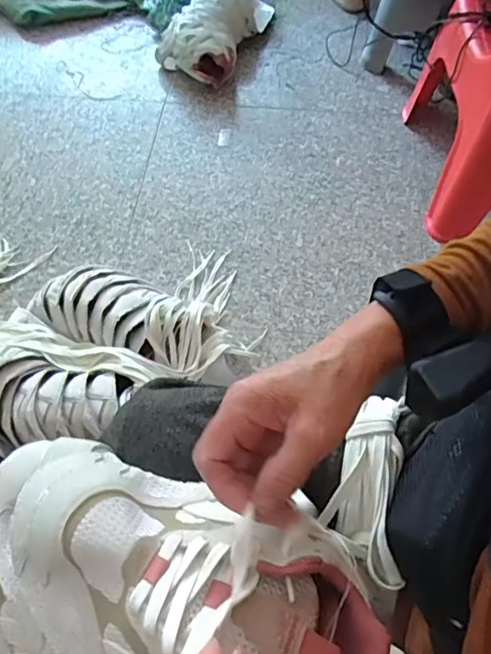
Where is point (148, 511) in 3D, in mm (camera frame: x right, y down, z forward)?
(-66, 125, 372)

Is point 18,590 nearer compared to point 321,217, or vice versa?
point 18,590

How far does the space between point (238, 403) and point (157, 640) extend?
0.14m

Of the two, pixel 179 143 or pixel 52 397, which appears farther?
pixel 179 143

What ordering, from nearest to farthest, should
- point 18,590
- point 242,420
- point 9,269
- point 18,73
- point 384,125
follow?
point 242,420, point 18,590, point 9,269, point 384,125, point 18,73

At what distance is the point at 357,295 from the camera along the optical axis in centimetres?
100.3

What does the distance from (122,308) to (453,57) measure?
0.76m

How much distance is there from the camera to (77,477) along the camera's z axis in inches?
14.55

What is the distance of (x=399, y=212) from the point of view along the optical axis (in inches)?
42.74

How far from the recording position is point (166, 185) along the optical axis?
114.3 centimetres

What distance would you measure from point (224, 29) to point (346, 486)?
113.6 centimetres

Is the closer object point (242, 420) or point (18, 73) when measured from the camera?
point (242, 420)

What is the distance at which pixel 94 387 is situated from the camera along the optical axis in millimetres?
793

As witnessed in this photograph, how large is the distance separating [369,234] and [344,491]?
0.72m

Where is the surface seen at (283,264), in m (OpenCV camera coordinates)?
(0.076, -0.124, 1.046)

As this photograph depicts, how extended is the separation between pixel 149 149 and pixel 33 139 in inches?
10.80

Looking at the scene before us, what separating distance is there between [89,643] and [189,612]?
7.3 centimetres

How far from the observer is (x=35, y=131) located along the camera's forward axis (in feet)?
4.00

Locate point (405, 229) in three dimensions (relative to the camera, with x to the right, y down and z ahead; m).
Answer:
(0.324, -0.198, 1.066)

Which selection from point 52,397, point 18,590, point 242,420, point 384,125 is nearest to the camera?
point 242,420

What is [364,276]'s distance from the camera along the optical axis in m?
1.02

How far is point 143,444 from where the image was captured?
43.9 cm

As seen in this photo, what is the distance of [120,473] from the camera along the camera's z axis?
1.257ft
